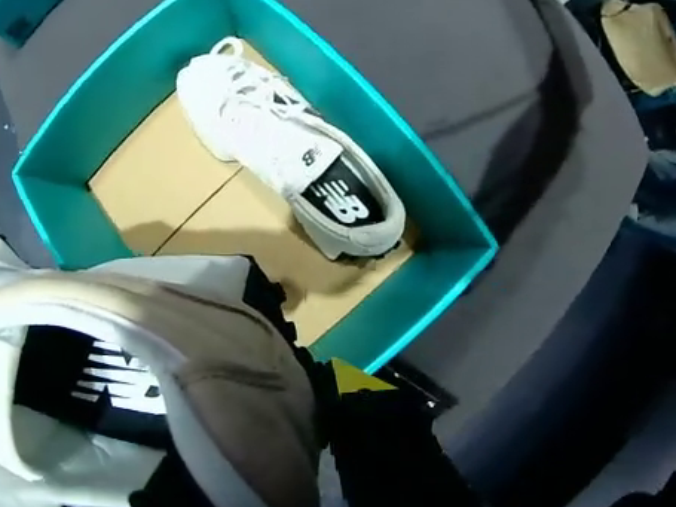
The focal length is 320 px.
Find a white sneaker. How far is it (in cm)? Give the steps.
Location: (291, 165)
Edges: (264, 183), (323, 120)
Size in pixels = √((323 - 264)² + (183 - 120)²) = 86 px
Actual size ≈ 7.4 cm
Distance from the camera = focal length · actual size / size in pixels = 320 · 7.4 / 86 = 27.5 cm
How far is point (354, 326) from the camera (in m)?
0.32
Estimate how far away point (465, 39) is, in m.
0.35
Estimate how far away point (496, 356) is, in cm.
39.1
